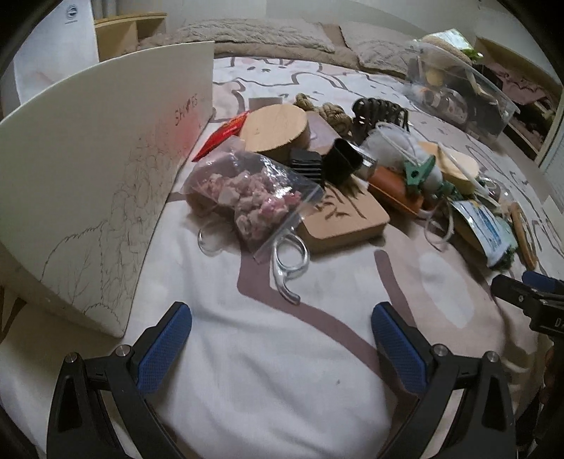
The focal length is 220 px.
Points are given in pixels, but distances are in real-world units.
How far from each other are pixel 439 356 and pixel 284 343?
71 mm

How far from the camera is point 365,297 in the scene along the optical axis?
0.376ft

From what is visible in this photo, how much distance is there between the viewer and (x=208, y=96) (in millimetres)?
218

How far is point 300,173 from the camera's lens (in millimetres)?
134

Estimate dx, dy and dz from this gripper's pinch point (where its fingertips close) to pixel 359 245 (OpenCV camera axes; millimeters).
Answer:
(53, -32, 6)

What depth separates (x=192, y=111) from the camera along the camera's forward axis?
0.571 feet

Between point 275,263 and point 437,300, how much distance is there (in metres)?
0.11

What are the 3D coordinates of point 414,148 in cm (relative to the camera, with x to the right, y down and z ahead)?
(12.2, -8.5, 15.6)

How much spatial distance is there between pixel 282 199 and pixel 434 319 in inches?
4.80

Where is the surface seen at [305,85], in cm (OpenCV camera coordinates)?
(5.4, -32.6, 36.4)

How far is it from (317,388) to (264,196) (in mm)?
106

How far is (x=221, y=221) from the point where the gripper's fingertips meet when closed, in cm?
6.4

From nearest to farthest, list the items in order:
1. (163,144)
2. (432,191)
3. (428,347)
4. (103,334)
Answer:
(428,347) < (103,334) < (163,144) < (432,191)

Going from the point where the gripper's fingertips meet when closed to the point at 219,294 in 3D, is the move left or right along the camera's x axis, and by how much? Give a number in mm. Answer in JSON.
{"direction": "left", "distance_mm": 32}

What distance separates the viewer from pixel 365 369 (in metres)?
0.09

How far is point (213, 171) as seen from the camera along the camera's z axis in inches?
4.99

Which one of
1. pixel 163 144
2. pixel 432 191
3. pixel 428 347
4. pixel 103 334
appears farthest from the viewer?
pixel 432 191

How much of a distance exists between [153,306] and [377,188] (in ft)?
0.55

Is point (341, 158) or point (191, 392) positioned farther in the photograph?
point (341, 158)

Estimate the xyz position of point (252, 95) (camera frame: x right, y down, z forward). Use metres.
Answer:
(-0.047, -0.256, 0.314)

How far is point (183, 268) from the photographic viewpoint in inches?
4.72

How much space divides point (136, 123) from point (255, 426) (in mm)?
162

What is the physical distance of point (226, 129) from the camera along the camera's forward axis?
0.569 feet

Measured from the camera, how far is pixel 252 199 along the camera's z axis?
123 millimetres

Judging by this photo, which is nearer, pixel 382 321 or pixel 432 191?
pixel 382 321

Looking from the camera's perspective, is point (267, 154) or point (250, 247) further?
point (267, 154)

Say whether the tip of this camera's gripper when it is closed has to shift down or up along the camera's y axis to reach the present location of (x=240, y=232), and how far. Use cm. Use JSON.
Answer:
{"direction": "up", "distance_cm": 4.1}
